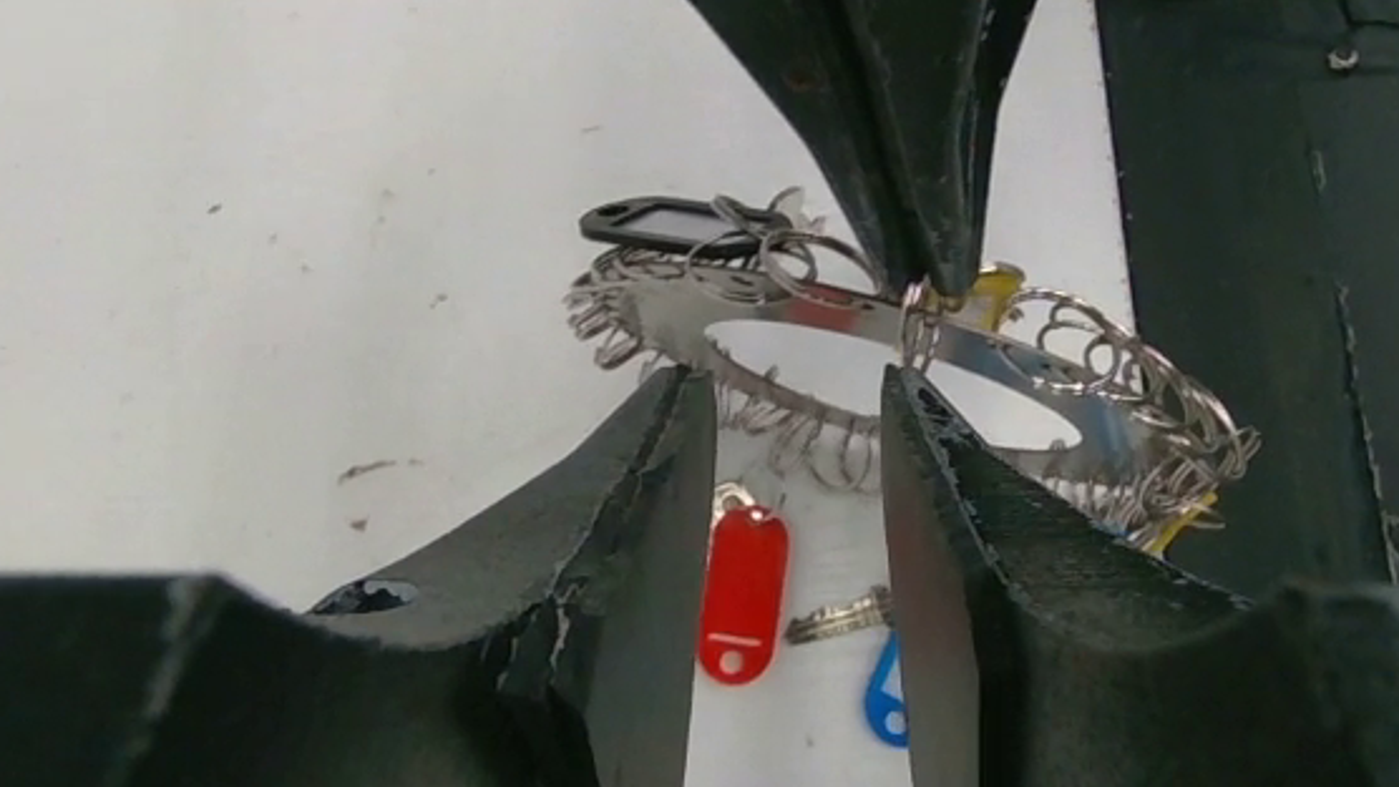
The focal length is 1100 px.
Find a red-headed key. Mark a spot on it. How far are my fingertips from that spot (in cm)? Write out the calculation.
Where the fingertips would meet: at (793, 395), depth ≈ 14.9 cm
Red-headed key: at (748, 539), depth ≈ 29.9 cm
Ahead = object depth - fingertip depth = 29.9 - 14.9 = 15.0 cm
Right of the fingertips ≈ -1.4 cm
Down from the fingertips ≈ 5.8 cm
Distance = √(ahead² + right² + down²) = √(15.0² + (-1.4)² + 5.8²) = 16.1 cm
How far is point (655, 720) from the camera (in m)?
0.095
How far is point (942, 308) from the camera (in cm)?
16.8
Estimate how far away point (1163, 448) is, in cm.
20.0
